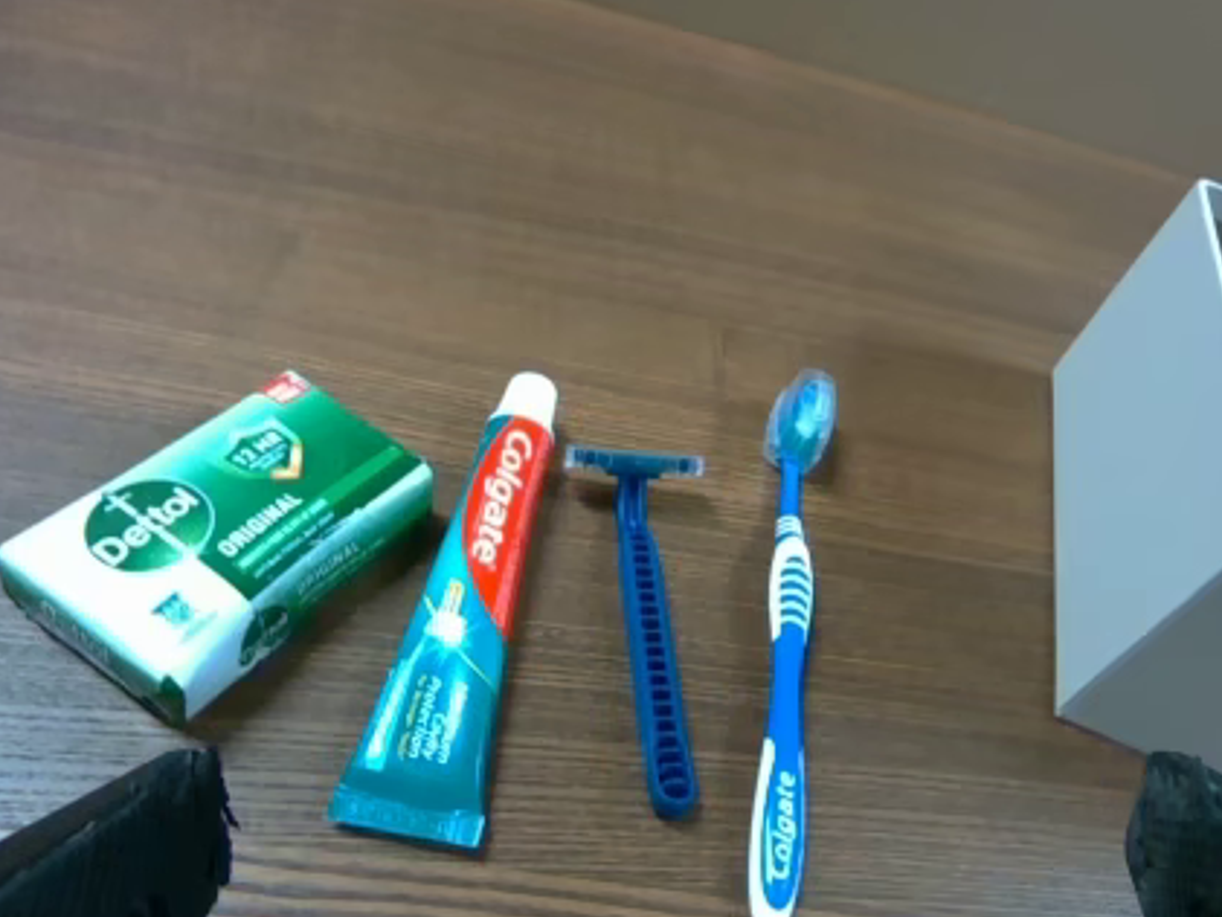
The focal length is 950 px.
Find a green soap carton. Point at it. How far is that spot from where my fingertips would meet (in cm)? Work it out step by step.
Where the fingertips would meet: at (675, 797), depth ≈ 9.5 cm
Green soap carton: at (175, 573), depth ≈ 21.4 cm
Forward = object depth − fingertip depth = 21.4 − 9.5 = 11.9 cm
Right of the fingertips ≈ -11.5 cm
Down from the fingertips ≈ -0.9 cm
Distance = √(forward² + right² + down²) = √(11.9² + (-11.5)² + (-0.9)²) = 16.6 cm
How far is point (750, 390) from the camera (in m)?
0.359
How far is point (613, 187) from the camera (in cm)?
42.9
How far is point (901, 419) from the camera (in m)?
0.374
